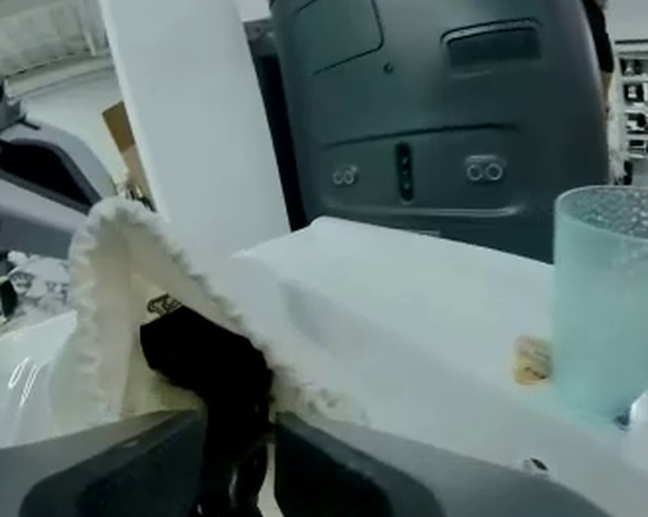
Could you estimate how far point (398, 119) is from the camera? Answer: Around 44.0 cm
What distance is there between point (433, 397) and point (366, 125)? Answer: Around 41.6 cm
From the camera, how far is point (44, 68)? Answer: Around 202.9 cm
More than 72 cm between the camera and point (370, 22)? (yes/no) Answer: No
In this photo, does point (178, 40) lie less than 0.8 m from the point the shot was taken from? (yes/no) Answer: Yes
